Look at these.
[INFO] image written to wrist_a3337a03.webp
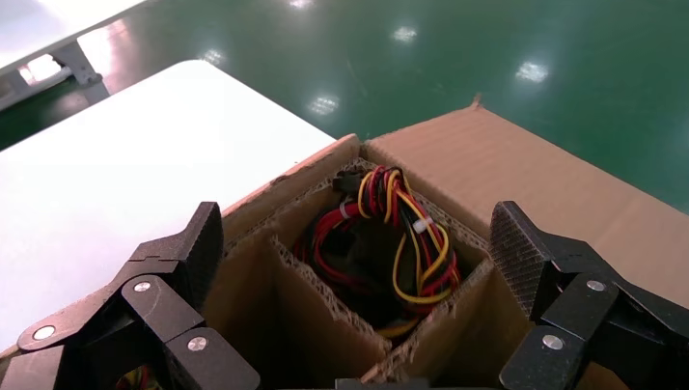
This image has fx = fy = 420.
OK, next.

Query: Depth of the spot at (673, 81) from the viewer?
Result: 1.83 m
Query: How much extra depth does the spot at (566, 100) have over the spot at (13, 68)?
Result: 0.92 m
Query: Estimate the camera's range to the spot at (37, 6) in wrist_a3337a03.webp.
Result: 1.01 m
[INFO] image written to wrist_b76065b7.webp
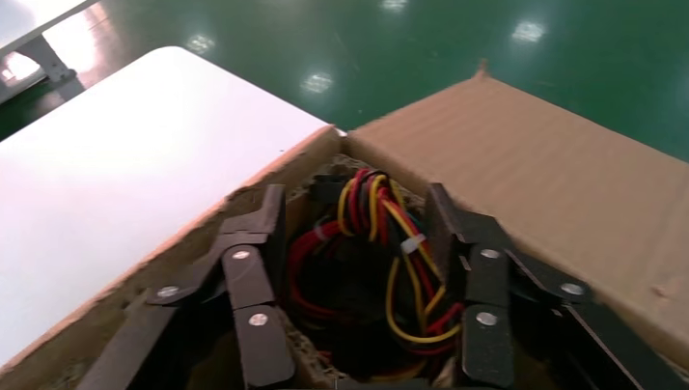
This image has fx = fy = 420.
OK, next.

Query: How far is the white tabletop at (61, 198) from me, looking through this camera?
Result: 0.56 m
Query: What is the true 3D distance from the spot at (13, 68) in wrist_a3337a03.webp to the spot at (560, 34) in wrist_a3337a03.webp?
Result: 2.23 m
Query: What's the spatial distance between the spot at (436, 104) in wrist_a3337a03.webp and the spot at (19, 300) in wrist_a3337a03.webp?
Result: 1.59 m
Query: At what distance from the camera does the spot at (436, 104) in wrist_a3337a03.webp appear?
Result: 1.78 m
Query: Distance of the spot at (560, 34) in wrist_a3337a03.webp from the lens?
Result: 2.10 m
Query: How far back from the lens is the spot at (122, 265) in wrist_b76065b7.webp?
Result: 0.49 m
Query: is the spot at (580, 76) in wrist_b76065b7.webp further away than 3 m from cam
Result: No
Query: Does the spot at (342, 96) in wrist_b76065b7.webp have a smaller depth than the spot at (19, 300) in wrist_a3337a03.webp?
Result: No
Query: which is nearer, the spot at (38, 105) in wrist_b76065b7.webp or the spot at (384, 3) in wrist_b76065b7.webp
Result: The spot at (38, 105) in wrist_b76065b7.webp
